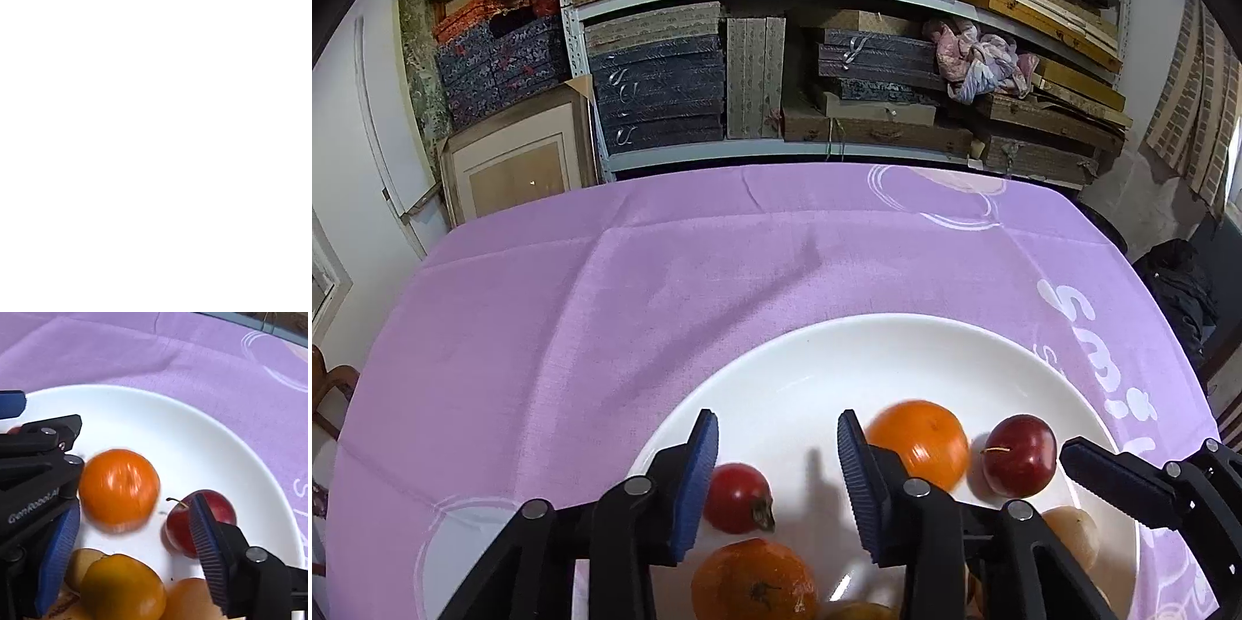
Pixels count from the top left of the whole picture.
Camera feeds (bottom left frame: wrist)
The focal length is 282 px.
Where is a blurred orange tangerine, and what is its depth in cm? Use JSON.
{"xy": [118, 491], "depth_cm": 15.3}
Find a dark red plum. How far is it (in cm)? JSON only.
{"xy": [180, 530], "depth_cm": 14.1}
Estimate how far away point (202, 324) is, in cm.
38.4
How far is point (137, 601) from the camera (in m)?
0.10
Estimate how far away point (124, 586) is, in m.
0.10
